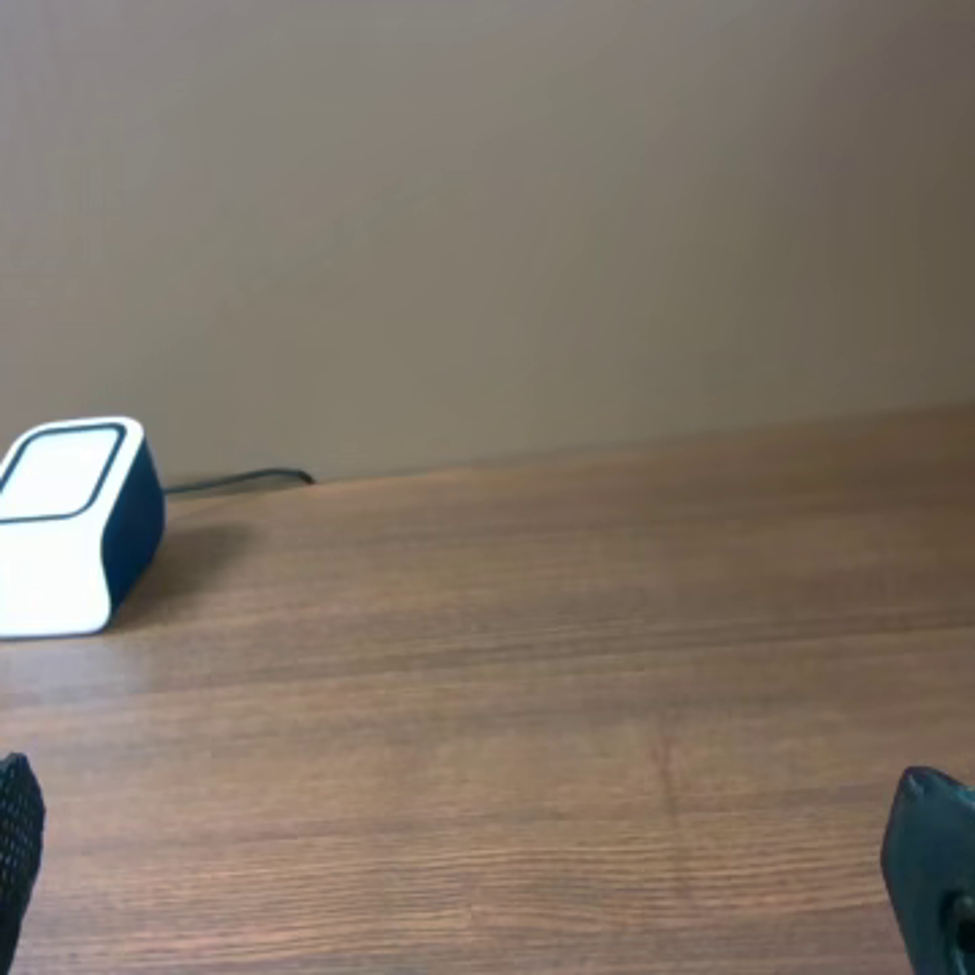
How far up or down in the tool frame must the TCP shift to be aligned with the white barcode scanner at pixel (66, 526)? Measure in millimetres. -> down by 150 millimeters
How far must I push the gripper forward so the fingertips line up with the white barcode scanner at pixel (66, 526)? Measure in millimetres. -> 355 millimeters
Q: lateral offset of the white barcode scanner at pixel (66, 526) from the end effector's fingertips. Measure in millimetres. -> left by 221 millimeters
